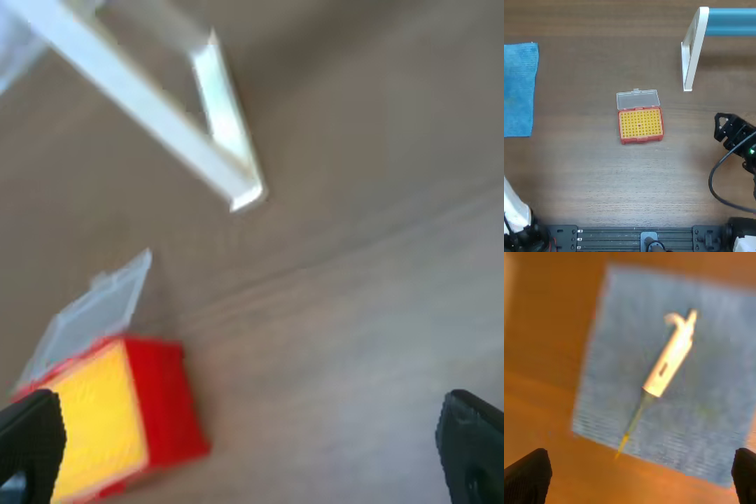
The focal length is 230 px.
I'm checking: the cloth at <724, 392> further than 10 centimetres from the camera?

Yep.

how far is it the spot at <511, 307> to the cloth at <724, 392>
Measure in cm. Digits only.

33.6

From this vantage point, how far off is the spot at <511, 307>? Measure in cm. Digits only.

35.0

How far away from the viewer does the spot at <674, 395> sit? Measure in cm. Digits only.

31.7

